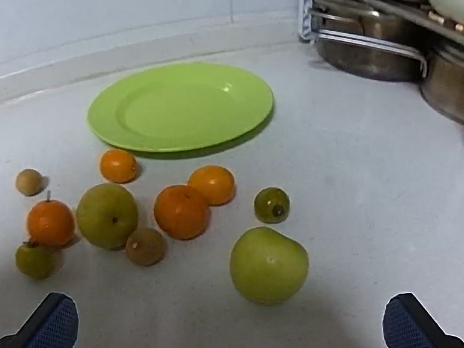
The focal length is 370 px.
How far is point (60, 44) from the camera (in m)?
0.510
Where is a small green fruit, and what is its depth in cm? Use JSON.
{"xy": [37, 258], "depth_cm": 24.4}
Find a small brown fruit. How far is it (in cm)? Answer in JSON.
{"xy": [30, 181], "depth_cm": 32.1}
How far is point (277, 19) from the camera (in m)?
0.610
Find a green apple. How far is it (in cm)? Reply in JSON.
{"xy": [269, 265], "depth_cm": 21.4}
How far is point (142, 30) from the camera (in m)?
0.550
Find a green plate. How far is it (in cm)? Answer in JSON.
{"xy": [181, 107], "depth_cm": 44.4}
